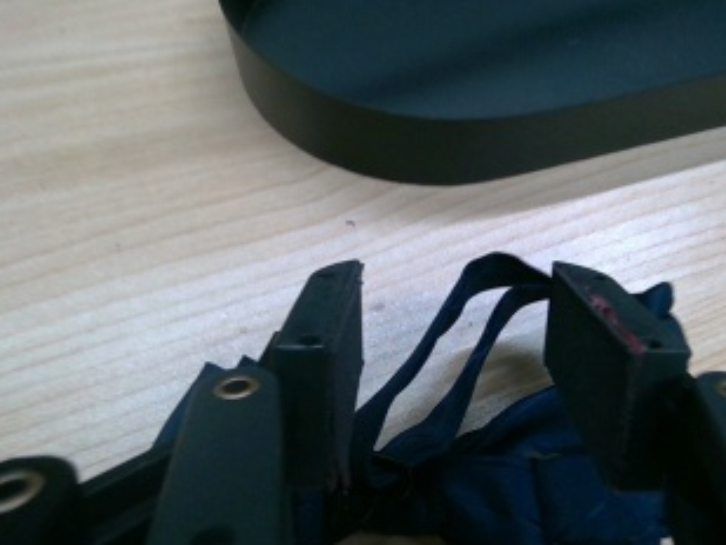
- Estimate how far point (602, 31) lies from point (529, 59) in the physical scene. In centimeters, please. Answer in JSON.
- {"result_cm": 4.0}
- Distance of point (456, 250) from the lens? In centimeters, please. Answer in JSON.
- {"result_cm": 15.6}
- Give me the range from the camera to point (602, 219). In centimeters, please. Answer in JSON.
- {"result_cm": 16.1}
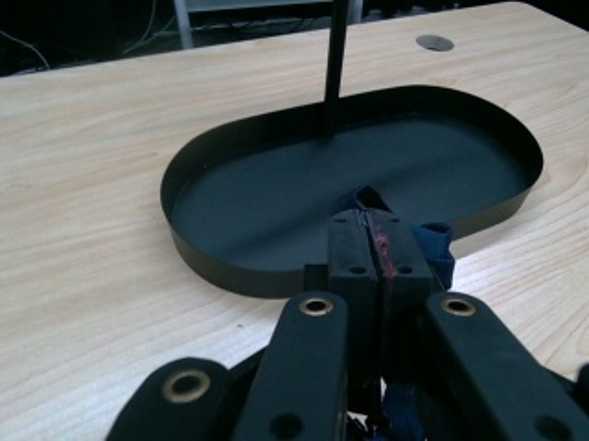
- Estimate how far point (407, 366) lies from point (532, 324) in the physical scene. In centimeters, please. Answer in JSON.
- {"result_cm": 20.0}
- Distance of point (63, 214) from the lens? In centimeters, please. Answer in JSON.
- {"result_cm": 29.1}
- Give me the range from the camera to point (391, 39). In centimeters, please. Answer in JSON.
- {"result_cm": 50.6}
